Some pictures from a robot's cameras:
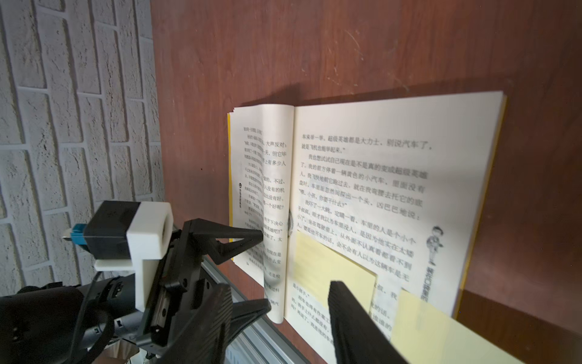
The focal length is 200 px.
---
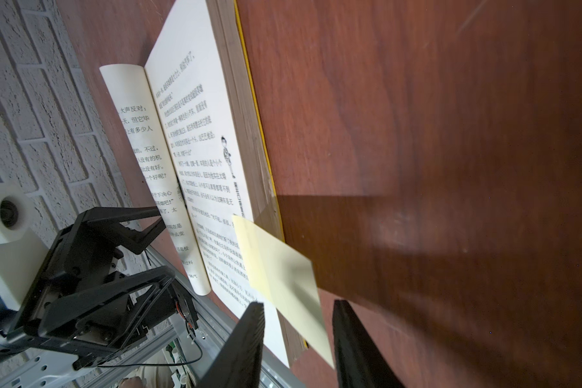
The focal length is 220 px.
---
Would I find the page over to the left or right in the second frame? left
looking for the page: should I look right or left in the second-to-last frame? right
